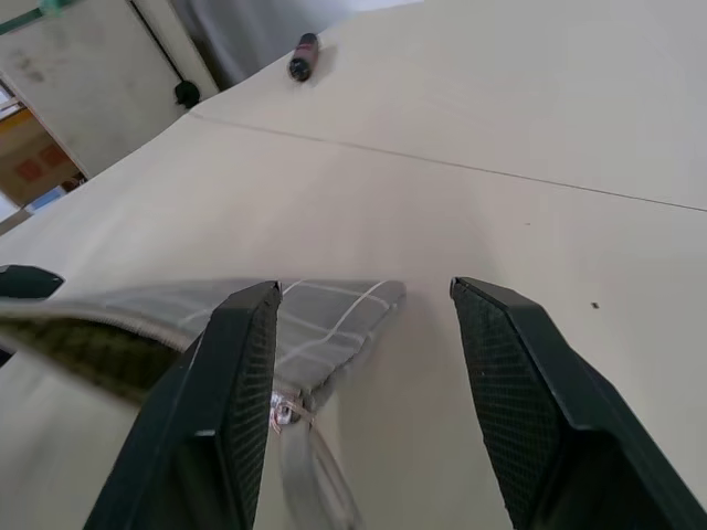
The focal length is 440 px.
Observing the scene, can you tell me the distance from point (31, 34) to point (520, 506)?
46.32 inches

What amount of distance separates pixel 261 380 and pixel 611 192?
255mm

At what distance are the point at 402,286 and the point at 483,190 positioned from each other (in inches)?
4.21

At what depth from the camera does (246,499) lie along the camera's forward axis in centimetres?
6.7

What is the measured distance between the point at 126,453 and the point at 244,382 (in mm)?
18

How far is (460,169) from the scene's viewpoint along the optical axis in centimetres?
32.5

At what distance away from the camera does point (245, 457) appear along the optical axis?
6.7 centimetres

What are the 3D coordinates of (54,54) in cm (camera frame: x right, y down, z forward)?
(-62.2, -44.7, 91.6)

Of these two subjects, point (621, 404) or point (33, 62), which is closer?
point (621, 404)

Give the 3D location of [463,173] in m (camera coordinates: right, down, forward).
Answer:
(0.085, -0.067, 0.320)

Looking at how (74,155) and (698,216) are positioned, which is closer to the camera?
(698,216)

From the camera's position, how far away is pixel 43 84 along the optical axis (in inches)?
36.46

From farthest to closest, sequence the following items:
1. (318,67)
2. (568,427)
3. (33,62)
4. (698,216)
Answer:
(33,62) > (318,67) > (698,216) > (568,427)

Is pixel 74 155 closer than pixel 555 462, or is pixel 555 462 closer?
pixel 555 462

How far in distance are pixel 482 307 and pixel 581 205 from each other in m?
0.208

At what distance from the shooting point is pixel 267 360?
83mm

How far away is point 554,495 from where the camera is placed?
0.201 feet

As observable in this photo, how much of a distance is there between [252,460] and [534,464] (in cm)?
4.3

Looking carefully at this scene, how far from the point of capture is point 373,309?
215 mm

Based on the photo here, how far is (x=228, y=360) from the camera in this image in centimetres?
6.5

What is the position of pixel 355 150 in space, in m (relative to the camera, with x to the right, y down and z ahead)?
(0.007, -0.107, 0.408)

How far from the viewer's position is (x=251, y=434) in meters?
0.069

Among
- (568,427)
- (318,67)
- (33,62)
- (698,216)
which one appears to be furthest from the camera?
(33,62)
